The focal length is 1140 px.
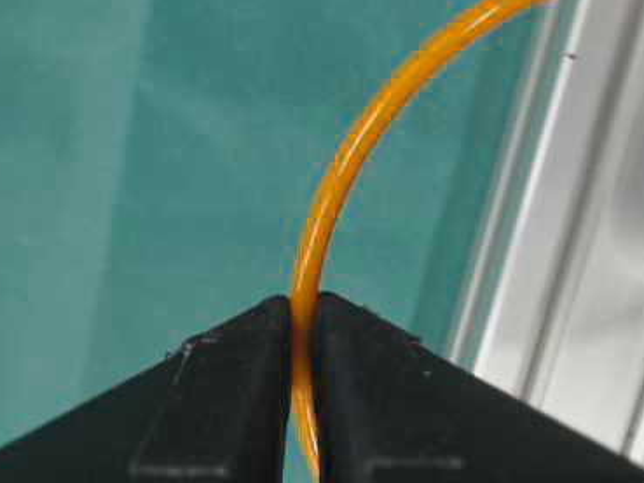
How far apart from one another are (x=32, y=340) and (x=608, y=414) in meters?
0.142

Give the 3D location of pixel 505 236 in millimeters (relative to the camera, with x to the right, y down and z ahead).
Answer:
(42, -1, 263)

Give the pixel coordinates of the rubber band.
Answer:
[482,30]

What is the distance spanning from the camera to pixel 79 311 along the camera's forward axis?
0.281m

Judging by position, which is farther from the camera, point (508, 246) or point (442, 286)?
point (442, 286)

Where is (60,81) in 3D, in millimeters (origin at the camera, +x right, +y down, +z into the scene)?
(-61, -38, 267)

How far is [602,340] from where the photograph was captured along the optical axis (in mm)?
264

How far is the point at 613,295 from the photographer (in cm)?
26.1

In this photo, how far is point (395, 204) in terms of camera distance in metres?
0.282

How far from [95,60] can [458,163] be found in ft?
0.298

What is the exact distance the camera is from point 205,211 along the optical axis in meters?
0.278

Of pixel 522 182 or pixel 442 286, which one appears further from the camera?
pixel 442 286

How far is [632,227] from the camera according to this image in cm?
25.8

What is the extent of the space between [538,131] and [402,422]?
16.7cm

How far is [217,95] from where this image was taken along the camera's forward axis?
27.1cm

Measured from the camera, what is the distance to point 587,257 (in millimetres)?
259

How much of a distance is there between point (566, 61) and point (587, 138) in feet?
0.058
